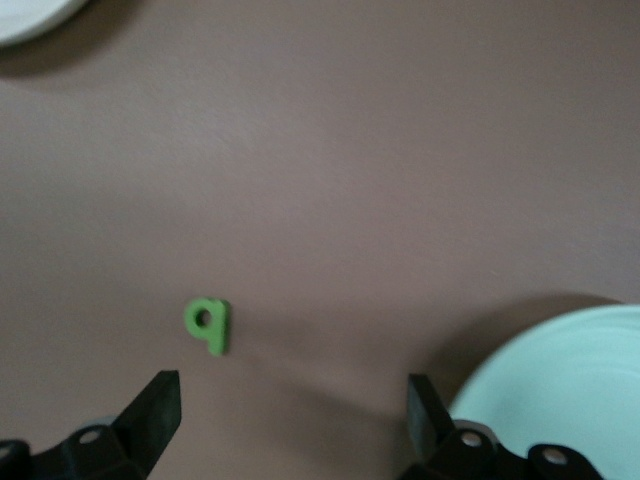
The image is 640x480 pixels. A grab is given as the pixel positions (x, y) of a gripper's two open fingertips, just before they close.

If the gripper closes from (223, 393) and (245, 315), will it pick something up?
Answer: No

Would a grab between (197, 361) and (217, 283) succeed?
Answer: Yes

